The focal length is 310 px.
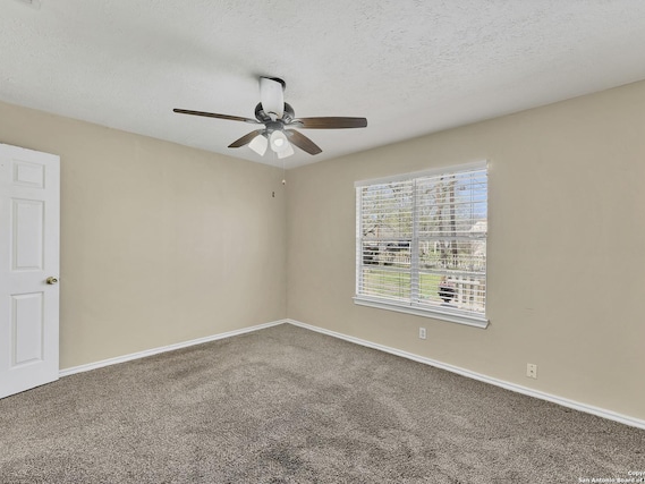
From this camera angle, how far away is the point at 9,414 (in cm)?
228

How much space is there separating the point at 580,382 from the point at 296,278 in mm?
3483

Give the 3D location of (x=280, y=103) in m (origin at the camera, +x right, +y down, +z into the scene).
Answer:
(-0.30, -0.97, 2.19)

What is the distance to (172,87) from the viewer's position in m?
2.40

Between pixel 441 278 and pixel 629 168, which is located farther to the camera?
pixel 441 278

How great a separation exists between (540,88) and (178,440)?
12.0ft

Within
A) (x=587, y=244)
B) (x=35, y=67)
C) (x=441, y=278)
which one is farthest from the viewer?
(x=441, y=278)

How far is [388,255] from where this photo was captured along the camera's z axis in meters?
3.91

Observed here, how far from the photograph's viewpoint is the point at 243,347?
3880mm

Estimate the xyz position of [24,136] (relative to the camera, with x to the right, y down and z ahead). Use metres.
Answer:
(-2.72, -0.96, 2.77)

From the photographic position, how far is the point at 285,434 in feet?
7.04

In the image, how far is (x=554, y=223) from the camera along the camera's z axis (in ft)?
8.87

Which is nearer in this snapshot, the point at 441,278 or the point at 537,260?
the point at 537,260

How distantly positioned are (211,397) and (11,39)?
2805mm

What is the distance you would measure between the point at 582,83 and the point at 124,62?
3276 millimetres

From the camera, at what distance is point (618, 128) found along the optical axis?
243 cm

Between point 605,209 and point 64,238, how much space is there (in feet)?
15.6

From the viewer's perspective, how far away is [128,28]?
1.73 meters

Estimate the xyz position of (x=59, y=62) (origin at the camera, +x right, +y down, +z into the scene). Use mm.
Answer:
(-1783, -1213, 2063)

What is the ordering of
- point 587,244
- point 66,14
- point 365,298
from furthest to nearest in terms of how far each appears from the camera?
point 365,298, point 587,244, point 66,14

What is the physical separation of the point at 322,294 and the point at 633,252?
325 centimetres

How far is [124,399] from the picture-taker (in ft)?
8.37

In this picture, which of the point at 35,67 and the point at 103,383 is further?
the point at 103,383
